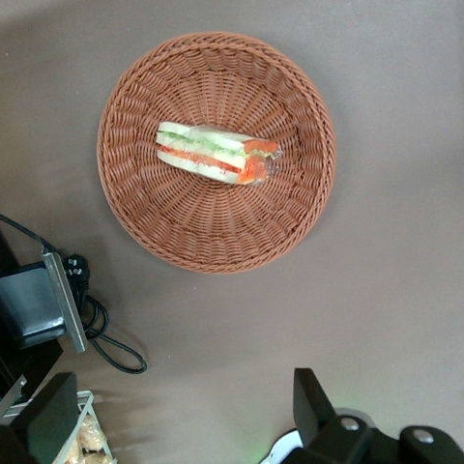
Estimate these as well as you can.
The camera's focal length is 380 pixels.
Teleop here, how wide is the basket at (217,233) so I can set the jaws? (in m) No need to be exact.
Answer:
0.29
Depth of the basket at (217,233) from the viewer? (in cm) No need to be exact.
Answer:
54
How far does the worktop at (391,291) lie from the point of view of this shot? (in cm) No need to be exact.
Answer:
58
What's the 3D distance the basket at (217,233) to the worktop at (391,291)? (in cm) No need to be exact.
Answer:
28
